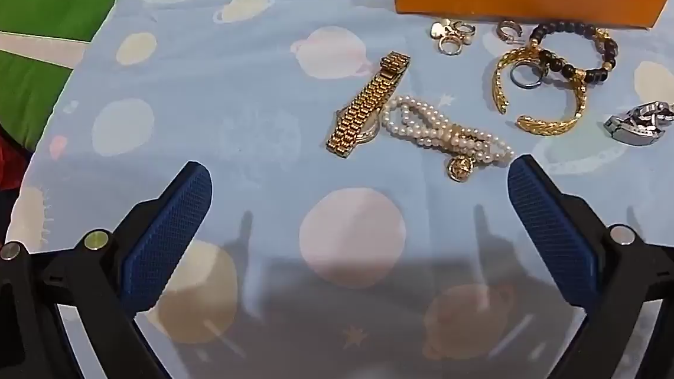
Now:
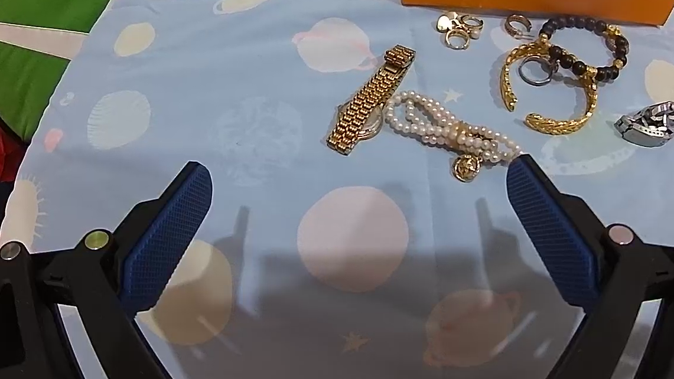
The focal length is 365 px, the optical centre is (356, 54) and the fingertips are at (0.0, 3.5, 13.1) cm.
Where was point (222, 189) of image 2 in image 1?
[222, 191]
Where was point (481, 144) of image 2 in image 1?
[474, 145]
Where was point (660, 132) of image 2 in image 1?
[648, 131]
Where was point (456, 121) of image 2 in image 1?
[450, 124]
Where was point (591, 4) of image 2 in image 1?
[581, 9]
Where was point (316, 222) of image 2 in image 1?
[317, 222]
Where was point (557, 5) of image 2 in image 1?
[547, 10]
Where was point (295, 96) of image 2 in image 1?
[293, 102]
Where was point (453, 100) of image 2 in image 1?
[446, 103]
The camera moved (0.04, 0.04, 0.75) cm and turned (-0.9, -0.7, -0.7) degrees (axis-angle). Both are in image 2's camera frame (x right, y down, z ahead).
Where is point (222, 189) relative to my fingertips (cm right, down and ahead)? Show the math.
Same point in image 1: (222, 191)
Lens distortion: too large to triangulate
Depth ~ 15.6 cm
Right of the camera ~ -6.3 cm
Down from the camera ~ 6.4 cm
Offset = (right, down, depth) - fingertips = (-6.3, 6.4, 15.6) - (0.0, 3.5, 13.1) = (-6.3, 2.9, 2.5) cm
Between the fingers? no
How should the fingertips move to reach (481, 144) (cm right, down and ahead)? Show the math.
Same point in image 1: (474, 145)
Lens distortion: small
Corrected for the turn = (474, 145) rotated by (0.9, 0.7, 0.7) degrees = (477, 141)
Shift in x = 477 - 481 = -4 px, too small to triangulate
Depth ~ 15.6 cm
Right of the camera ~ 5.7 cm
Down from the camera ~ 4.1 cm
Offset = (right, down, depth) - fingertips = (5.7, 4.1, 15.6) - (0.0, 3.5, 13.1) = (5.7, 0.6, 2.5) cm
Between the fingers? no
